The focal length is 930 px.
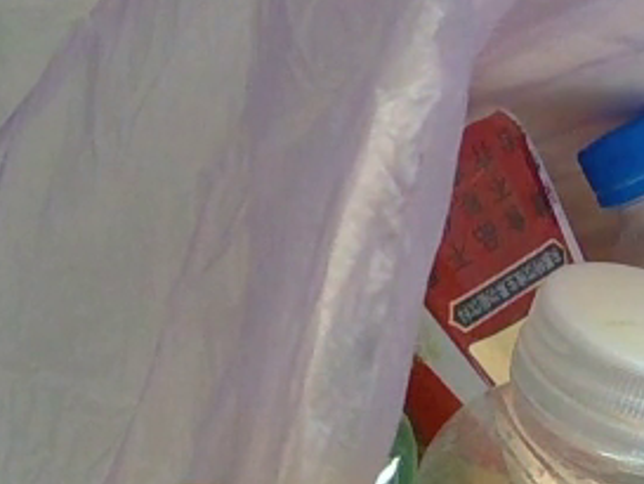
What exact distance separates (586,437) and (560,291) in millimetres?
26

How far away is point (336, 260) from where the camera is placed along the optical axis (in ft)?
0.25

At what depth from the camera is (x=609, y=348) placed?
6.51 inches

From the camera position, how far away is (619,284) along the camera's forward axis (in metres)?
0.18

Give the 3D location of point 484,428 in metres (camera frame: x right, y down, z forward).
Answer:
(0.031, 0.036, 0.184)

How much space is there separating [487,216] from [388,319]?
0.539ft

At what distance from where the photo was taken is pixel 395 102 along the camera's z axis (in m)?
0.08

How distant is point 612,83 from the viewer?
0.851 feet

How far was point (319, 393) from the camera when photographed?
7.2cm

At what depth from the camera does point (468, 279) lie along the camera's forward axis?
0.23 m

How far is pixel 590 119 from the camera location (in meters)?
0.27

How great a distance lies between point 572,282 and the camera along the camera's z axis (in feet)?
0.59

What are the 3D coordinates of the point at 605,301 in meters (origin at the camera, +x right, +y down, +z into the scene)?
(0.051, 0.011, 0.175)

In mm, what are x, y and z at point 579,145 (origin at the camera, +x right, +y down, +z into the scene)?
(72, -28, 267)
